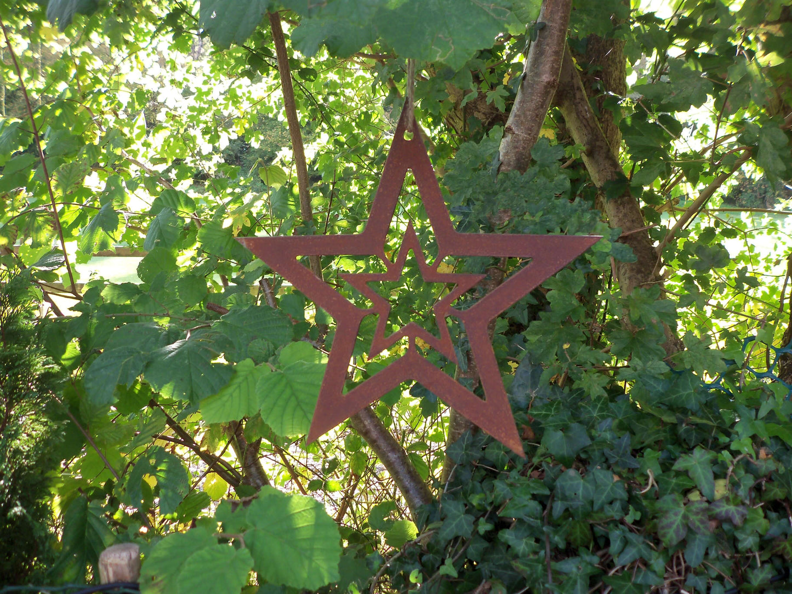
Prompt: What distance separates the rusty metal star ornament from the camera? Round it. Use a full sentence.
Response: Measured from the camera, the rusty metal star ornament is 0.77 m away.

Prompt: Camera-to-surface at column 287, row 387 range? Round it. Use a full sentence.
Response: Measured from the camera, the surface at column 287, row 387 is 0.80 m away.

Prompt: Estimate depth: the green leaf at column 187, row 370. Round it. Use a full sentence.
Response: Seen from the camera, the green leaf at column 187, row 370 lies at a depth of 0.79 m.

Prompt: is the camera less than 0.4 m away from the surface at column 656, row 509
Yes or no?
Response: No

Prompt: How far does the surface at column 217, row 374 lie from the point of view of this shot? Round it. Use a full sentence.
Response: The surface at column 217, row 374 is at a depth of 0.80 m.

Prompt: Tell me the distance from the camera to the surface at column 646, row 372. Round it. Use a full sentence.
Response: Relative to the camera, the surface at column 646, row 372 sits at a depth of 0.87 m.

